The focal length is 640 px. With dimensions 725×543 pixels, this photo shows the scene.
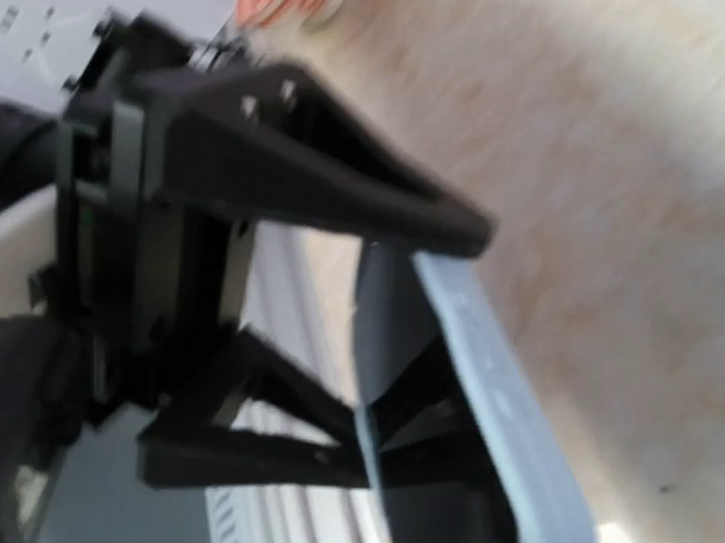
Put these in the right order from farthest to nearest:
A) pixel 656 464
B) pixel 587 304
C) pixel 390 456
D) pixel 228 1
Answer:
pixel 228 1
pixel 587 304
pixel 656 464
pixel 390 456

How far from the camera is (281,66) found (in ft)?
0.569

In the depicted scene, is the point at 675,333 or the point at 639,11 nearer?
the point at 675,333

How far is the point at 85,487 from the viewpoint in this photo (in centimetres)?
53.5

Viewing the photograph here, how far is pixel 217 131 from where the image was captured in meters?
0.129

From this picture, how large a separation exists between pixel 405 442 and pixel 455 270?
57 millimetres

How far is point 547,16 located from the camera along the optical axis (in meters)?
0.314

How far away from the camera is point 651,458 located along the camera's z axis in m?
0.202

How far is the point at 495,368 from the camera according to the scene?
112mm

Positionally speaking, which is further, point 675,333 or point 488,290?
point 488,290

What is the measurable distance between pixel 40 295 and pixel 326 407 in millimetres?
93

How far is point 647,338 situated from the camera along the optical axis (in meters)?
0.219

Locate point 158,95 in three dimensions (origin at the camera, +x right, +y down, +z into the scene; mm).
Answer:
(-42, -37, 127)

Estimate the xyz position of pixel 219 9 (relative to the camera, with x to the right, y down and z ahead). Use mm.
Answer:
(-163, -301, 692)

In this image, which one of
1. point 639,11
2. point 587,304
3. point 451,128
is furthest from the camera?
point 451,128

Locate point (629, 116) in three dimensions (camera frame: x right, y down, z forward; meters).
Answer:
(0.114, -0.066, 0.257)

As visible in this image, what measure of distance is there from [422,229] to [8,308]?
10.1 centimetres

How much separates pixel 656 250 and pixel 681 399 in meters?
0.058

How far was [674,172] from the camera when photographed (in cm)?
23.3

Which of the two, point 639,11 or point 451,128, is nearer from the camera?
point 639,11

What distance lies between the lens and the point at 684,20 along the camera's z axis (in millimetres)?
250

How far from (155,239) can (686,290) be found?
178mm

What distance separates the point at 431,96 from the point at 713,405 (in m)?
0.237
